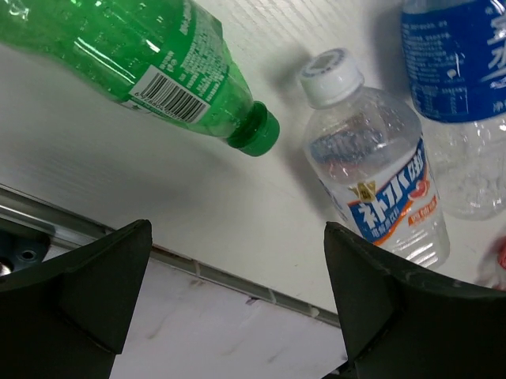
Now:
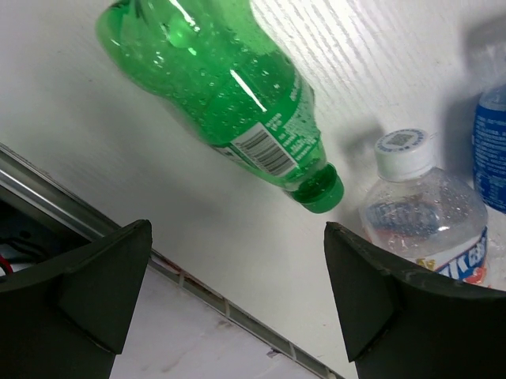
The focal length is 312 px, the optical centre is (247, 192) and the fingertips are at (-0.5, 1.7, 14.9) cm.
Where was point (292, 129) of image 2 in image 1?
[192, 68]
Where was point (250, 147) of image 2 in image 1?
[151, 95]
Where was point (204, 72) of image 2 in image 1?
[68, 15]
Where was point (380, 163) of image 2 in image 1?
[306, 90]
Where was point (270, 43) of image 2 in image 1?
out of view
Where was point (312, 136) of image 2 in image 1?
[218, 71]
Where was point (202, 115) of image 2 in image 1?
[88, 68]
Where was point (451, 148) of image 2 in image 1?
[385, 66]
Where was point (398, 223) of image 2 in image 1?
[336, 151]
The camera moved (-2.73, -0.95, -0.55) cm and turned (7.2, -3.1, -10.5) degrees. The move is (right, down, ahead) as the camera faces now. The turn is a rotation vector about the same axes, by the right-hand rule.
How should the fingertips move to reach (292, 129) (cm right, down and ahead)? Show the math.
Match in image 1: (192, 68)
Lens distortion: small
With the camera's turn undone = (192, 68) rotated by (-7.2, 3.1, 10.5) degrees = (230, 106)
Disparity in x = 230 - 292 = -62 px
Pixels from centre = 230 - 247 = -17 px
Depth = (focal length * move right - pixels from centre * move ahead) / disparity = (312 * (-2.73) - (-17) * (-0.55)) / (-62) = (-851.76 - 9.35) / (-62) = -861.11 / (-62) = 13.9 cm
Right of the camera = (x - centre x) * depth / focal length = (292 - 247) * 13.9 / 312 = 2.0 cm
Down from the camera = (y - centre y) * depth / focal length = (129 - 192) * 13.9 / 312 = -2.8 cm
From the fingertips = (right, down, depth) - fingertips = (2.0, -2.8, 13.9) - (-0.5, 1.7, 14.9) = (2.5, -4.5, -1.0) cm
Between the fingers? no
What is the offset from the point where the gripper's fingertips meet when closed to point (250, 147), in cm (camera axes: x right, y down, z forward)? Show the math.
Match in image 1: (151, 95)
Lens distortion: small
With the camera's turn undone = (151, 95) rotated by (-7.2, 3.1, 10.5) degrees = (187, 124)
Disparity in x = 187 - 250 = -63 px
Pixels from centre = 187 - 247 = -60 px
Depth = (focal length * move right - pixels from centre * move ahead) / disparity = (312 * (-2.73) - (-60) * (-0.55)) / (-63) = (-851.76 - 33) / (-63) = -884.76 / (-63) = 14.0 cm
Right of the camera = (x - centre x) * depth / focal length = (250 - 247) * 14.0 / 312 = 0.1 cm
Down from the camera = (y - centre y) * depth / focal length = (147 - 192) * 14.0 / 312 = -2.0 cm
From the fingertips = (right, down, depth) - fingertips = (0.1, -2.0, 14.0) - (-0.5, 1.7, 14.9) = (0.6, -3.7, -0.9) cm
Between the fingers? no
